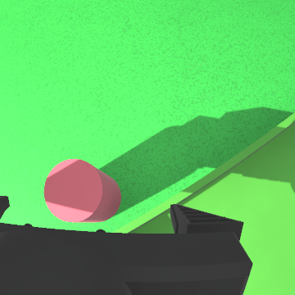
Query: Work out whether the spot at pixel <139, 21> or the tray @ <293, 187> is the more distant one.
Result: The spot at pixel <139, 21>.
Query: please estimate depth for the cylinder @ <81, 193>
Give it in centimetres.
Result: 16.5cm.
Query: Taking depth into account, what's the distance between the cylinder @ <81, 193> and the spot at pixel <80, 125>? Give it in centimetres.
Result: 9.3cm.
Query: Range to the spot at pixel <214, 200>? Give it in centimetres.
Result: 20.3cm.
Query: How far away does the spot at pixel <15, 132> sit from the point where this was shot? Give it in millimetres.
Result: 248mm.
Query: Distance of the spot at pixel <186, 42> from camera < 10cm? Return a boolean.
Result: False
